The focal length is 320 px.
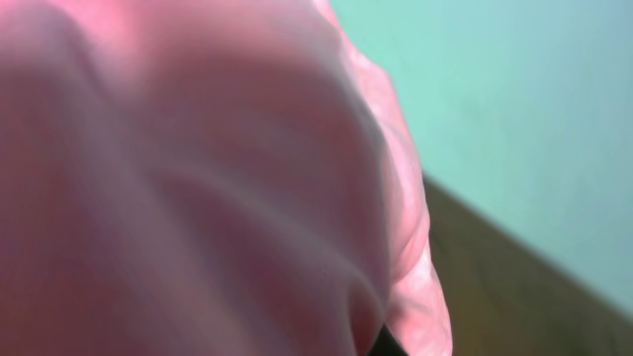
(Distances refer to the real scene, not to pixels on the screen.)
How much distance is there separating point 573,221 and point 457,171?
20.5 cm

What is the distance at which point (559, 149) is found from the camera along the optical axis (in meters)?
0.45

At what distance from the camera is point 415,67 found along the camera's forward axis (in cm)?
43.8

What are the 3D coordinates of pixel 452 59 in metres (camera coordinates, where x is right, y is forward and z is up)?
(0.173, 0.415, 0.155)

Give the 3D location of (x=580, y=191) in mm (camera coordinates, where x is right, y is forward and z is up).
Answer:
(394, 480, -19)

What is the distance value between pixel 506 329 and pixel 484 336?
0.06m

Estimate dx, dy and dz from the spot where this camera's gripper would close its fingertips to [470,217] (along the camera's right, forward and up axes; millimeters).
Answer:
(275, 485, -35)

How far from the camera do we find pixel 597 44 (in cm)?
34.9

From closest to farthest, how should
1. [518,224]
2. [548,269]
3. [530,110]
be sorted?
[530,110], [518,224], [548,269]

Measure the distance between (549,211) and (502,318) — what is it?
0.630 ft

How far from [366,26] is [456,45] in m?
0.12

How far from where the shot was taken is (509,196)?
533 mm

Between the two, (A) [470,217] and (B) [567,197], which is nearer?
(B) [567,197]

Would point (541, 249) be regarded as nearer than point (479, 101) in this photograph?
No

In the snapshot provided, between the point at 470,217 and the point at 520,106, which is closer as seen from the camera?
the point at 520,106

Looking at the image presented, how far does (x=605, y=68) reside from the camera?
1.189ft

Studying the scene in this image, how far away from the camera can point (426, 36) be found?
40.5cm

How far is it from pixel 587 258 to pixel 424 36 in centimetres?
50.0

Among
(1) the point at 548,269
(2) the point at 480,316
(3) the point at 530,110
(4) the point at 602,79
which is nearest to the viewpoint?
(4) the point at 602,79

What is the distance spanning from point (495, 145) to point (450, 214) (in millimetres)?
141

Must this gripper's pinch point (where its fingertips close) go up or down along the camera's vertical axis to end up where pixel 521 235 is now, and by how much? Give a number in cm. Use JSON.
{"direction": "down", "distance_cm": 7.0}

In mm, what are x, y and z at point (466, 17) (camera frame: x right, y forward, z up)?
(173, 375, 191)

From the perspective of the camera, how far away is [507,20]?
0.36 metres

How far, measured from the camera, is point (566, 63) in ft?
1.22

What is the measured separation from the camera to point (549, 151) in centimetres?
45.4

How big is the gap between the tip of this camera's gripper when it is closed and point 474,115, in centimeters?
44.3
